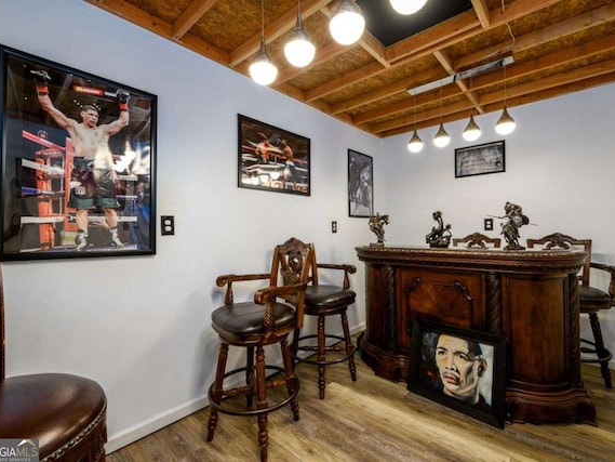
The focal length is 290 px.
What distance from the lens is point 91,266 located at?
164cm

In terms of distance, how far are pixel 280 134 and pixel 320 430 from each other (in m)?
2.33

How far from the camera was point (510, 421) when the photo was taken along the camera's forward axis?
1.80m

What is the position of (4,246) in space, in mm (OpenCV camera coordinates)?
(-1411, 71, 1393)

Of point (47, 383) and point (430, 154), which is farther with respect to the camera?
point (430, 154)

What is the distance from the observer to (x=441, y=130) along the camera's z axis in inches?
105

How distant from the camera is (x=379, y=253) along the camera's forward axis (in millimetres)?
2420

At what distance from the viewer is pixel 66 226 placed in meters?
1.56

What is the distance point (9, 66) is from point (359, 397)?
9.20 ft

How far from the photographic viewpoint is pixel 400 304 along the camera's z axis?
2.37 m

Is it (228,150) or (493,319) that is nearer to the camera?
(493,319)

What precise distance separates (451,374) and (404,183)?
2.55 metres

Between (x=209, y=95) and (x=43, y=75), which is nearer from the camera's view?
(x=43, y=75)

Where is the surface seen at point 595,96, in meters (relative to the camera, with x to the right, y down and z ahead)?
(2.69, -1.25, 2.63)

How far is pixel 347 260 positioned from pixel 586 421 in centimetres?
228

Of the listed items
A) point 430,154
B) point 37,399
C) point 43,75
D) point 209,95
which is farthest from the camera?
point 430,154

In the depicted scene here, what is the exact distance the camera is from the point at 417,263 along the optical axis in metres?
2.22

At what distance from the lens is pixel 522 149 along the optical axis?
9.89 feet

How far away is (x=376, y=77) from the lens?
2658mm

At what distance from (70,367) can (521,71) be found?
382 cm

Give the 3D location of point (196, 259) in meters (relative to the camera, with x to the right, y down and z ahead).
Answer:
(-0.79, 0.20, 2.08)

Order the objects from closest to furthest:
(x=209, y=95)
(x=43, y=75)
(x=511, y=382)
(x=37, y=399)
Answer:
(x=37, y=399), (x=43, y=75), (x=511, y=382), (x=209, y=95)

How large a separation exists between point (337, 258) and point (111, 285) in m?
2.19
